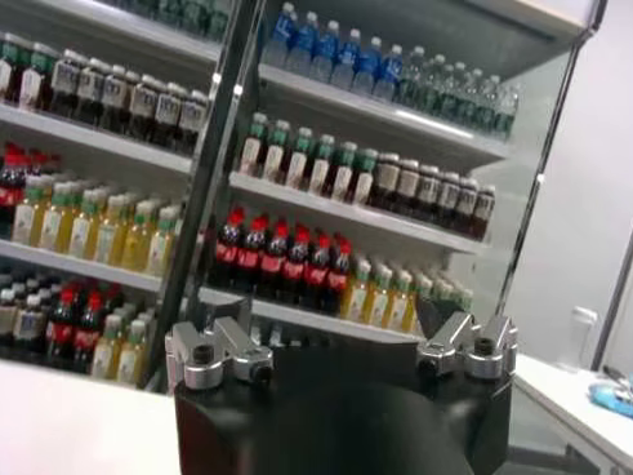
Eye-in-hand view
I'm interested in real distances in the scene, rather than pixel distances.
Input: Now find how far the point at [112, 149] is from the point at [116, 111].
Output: About 12 cm
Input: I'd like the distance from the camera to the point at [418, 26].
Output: About 142 cm
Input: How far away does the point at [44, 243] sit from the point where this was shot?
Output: About 123 cm
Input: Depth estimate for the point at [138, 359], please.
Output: About 126 cm
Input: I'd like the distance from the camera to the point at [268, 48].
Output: About 129 cm
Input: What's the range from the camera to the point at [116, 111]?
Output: About 124 cm
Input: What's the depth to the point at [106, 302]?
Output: About 130 cm
